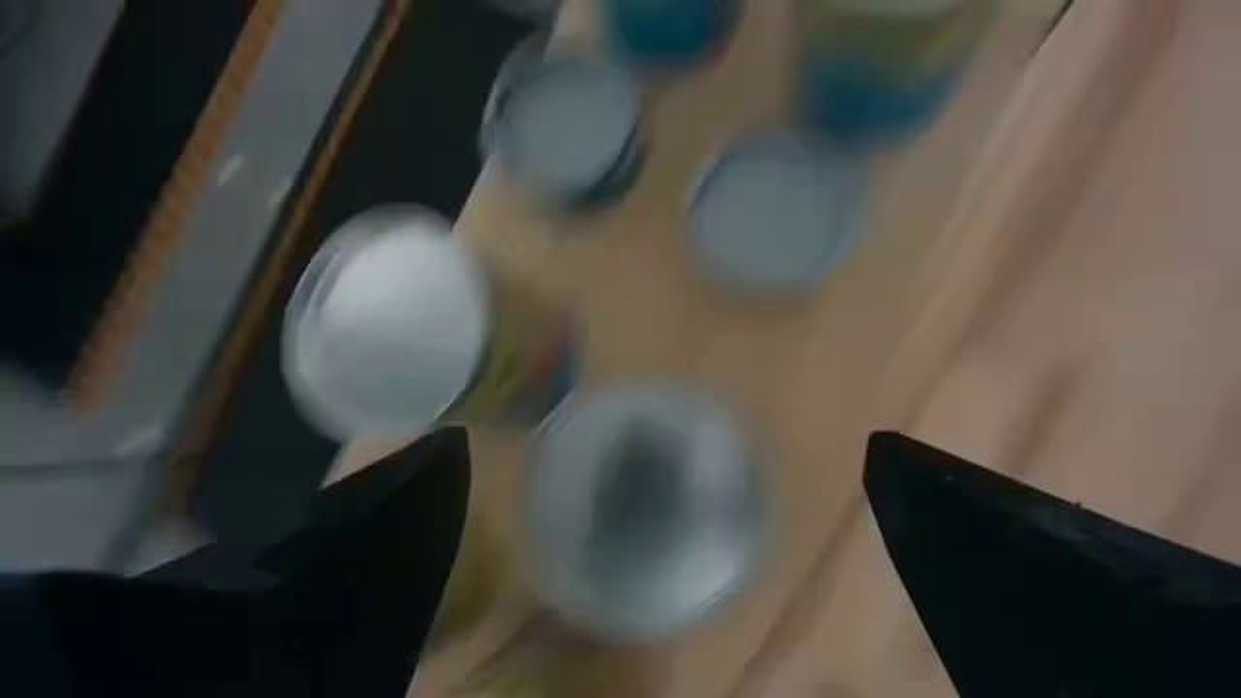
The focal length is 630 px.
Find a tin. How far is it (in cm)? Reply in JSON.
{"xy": [778, 194], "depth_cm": 22.7}
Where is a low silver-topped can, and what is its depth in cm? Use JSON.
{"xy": [563, 123], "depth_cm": 25.4}
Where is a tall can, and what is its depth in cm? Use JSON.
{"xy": [885, 47], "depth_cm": 19.7}
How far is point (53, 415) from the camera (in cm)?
165.6
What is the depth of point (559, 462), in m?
0.272
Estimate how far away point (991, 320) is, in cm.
36.5
